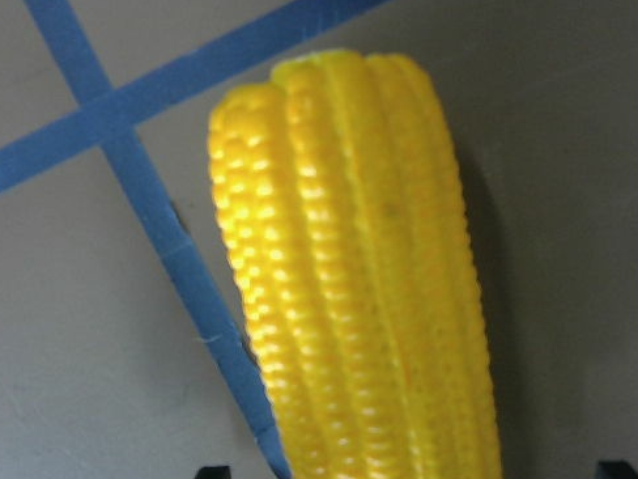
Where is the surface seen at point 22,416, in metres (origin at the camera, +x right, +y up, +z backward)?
(-0.081, -0.049, -0.171)

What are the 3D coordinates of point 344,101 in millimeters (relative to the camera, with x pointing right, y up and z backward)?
(5, 25, -110)

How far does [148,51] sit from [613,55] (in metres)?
0.114

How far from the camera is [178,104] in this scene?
154 mm

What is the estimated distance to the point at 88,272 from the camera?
16.3 centimetres

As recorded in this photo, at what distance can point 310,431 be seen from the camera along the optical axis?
122 mm

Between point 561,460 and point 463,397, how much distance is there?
6.3 centimetres

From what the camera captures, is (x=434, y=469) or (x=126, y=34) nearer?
(x=434, y=469)

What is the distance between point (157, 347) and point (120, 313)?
0.043 ft

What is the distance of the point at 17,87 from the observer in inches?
6.16

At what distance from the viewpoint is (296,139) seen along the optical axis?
0.110m

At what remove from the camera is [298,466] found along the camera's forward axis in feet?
0.420

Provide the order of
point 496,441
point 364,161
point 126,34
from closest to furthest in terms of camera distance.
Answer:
point 364,161
point 496,441
point 126,34

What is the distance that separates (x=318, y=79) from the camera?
112 mm

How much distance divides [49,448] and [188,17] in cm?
12.1

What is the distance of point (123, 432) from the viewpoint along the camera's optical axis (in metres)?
0.169

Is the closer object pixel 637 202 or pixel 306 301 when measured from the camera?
pixel 306 301

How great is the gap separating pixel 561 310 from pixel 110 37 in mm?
133

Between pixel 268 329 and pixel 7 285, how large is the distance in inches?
3.32

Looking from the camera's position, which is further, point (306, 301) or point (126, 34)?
point (126, 34)

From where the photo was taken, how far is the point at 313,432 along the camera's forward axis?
122 millimetres

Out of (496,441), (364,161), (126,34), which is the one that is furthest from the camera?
(126,34)

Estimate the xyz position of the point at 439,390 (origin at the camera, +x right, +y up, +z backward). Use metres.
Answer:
(0.024, -0.030, -0.117)
